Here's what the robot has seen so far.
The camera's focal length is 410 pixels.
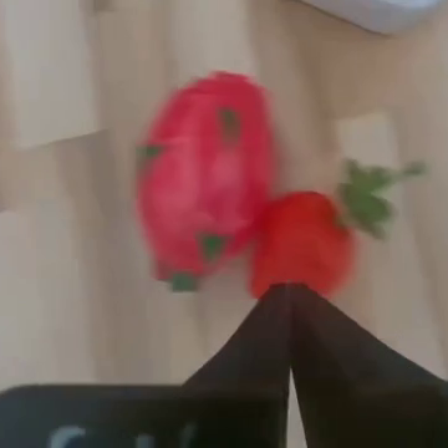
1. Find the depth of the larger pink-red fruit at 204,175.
About 0.124 meters from the camera.
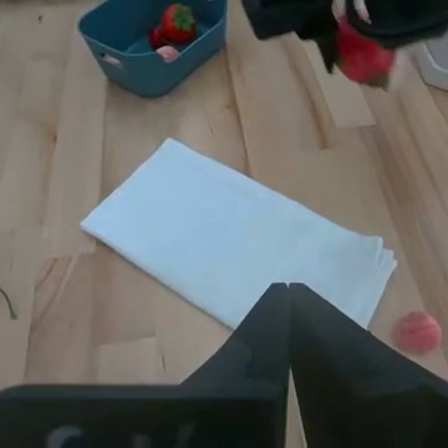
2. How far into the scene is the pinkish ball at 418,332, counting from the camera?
Estimated at 0.275 meters.
